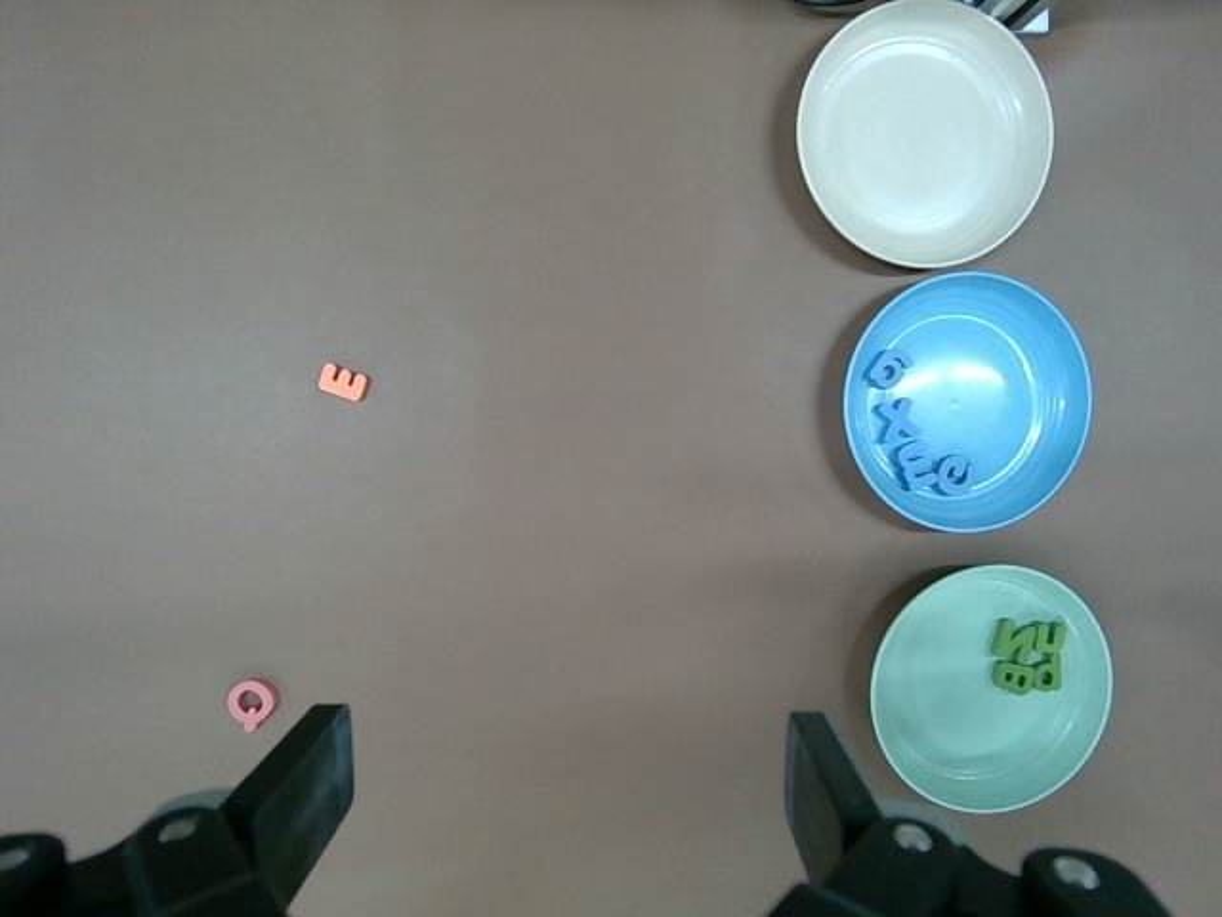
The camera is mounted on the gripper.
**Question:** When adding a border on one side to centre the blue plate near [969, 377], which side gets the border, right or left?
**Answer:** right

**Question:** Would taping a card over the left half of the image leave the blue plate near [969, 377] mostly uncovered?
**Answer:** yes

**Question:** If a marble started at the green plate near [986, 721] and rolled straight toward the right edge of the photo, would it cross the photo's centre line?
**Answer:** no

